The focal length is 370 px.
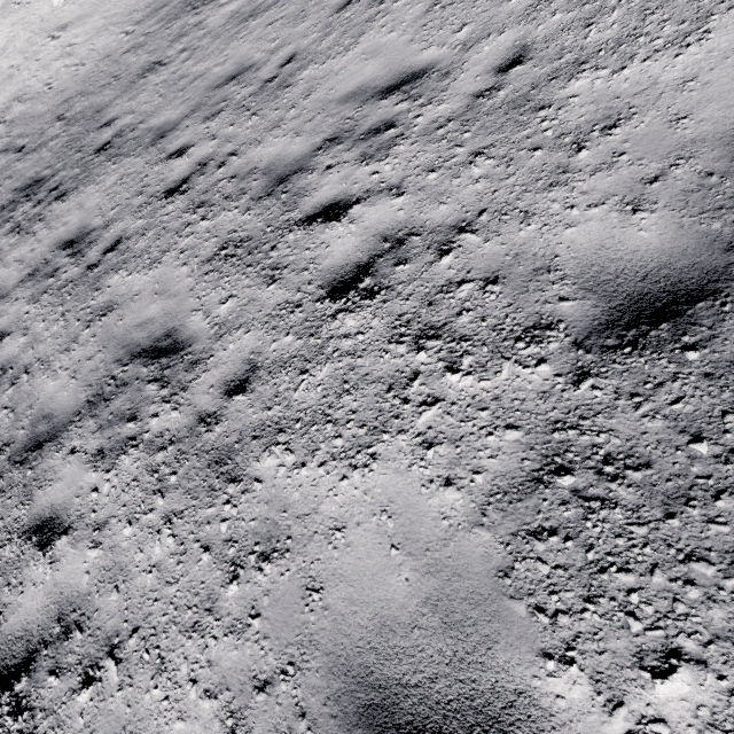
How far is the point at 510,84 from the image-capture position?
3545mm

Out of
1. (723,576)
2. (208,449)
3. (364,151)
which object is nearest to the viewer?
(723,576)

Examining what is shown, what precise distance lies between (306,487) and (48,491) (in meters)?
2.97

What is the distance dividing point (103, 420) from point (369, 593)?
3.33 meters

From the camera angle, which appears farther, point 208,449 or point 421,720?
point 208,449

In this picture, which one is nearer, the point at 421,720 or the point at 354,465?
the point at 421,720

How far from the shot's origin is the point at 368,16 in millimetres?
5395

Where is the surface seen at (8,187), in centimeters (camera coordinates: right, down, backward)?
(-883, -442, -905)

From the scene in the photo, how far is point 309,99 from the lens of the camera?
5.15 meters

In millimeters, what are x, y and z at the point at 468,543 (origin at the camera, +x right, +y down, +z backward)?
(569, 987, -2059)

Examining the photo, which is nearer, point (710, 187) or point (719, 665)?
point (719, 665)

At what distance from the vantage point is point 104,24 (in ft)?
39.8

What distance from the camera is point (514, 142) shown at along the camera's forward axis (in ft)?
10.6

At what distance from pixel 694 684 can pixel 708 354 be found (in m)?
1.51

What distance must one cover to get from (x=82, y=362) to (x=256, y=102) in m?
4.69

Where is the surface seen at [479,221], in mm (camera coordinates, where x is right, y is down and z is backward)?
(923, -1185, -2998)

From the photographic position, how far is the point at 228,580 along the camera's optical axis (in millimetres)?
2529

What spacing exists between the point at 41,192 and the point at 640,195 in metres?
10.9

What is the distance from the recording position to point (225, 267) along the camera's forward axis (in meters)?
4.18

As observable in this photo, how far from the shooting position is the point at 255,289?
149 inches

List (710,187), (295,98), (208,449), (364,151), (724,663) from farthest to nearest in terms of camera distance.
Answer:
(295,98) > (364,151) > (208,449) > (710,187) > (724,663)

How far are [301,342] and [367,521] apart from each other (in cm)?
160

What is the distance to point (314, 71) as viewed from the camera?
5.41 m
